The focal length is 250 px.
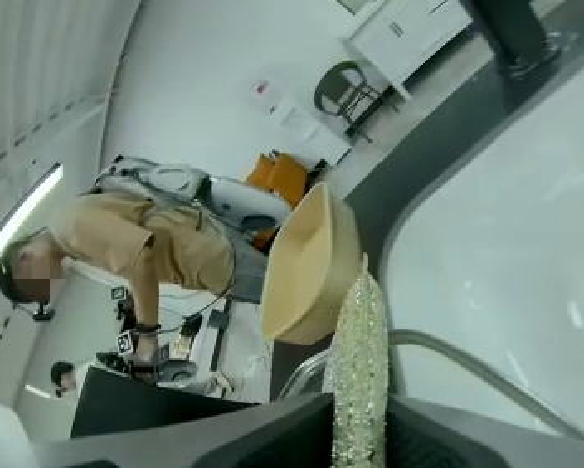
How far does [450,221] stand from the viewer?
0.534 ft

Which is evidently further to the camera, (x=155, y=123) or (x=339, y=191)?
(x=155, y=123)

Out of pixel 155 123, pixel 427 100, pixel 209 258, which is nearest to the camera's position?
pixel 209 258

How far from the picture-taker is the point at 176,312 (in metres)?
3.932

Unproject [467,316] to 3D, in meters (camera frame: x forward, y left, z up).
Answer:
(0.115, -0.100, -0.046)

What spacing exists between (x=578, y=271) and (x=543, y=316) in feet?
0.102

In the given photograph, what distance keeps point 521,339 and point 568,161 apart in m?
0.118

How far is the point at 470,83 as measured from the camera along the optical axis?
19.8 centimetres

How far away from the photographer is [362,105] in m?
2.526

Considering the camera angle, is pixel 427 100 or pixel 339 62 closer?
pixel 427 100

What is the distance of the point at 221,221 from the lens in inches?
37.91

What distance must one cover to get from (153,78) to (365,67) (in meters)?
2.289

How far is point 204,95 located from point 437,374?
10.582ft

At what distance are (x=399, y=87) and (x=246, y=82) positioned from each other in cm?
155.1

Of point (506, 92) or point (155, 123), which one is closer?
point (506, 92)

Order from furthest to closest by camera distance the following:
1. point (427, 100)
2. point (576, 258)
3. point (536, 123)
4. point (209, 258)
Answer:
point (427, 100), point (209, 258), point (536, 123), point (576, 258)

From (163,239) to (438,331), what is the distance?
0.901 m

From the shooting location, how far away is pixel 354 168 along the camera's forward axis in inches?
91.42

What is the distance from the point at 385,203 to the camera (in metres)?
0.240

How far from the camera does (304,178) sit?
10.115ft

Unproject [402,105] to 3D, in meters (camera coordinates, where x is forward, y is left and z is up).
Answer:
(2.062, -0.952, 1.225)

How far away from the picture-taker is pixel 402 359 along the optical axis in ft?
0.426

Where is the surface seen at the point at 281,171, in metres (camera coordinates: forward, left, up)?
(2.901, 0.133, 0.710)
